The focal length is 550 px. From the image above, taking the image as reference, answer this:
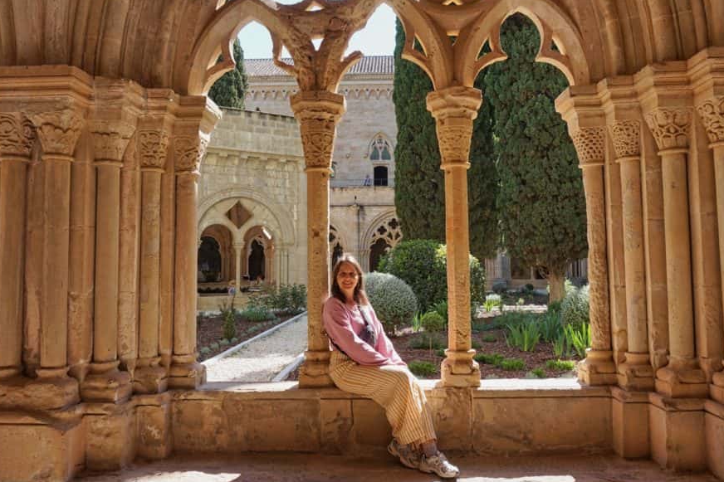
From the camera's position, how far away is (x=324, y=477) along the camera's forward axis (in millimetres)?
3086

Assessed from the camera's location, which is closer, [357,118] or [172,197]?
[172,197]

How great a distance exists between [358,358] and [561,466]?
133 cm

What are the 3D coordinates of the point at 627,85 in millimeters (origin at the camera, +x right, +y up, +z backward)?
(1642, 966, -3380)

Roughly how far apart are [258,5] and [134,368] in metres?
2.51

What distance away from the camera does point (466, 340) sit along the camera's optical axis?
3.53 m

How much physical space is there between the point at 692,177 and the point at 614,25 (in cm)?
108

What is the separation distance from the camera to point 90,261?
131 inches

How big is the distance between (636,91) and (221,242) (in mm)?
19487

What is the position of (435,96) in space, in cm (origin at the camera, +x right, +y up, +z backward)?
(49, 95, -364)

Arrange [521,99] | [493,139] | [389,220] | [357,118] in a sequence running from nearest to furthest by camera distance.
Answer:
[521,99] → [493,139] → [389,220] → [357,118]

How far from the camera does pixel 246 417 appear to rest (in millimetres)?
3543

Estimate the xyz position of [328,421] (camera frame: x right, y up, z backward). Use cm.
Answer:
(-21, -113, -346)

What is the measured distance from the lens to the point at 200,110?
369 cm

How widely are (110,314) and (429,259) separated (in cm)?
636

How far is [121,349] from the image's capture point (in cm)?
345

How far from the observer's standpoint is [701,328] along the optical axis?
311cm

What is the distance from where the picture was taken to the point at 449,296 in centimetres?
364

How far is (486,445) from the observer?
11.3 ft

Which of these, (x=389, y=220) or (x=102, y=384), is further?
(x=389, y=220)

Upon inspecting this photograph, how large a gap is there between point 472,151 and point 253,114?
565 centimetres

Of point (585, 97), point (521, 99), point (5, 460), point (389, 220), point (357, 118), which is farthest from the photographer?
point (357, 118)

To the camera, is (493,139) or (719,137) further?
(493,139)
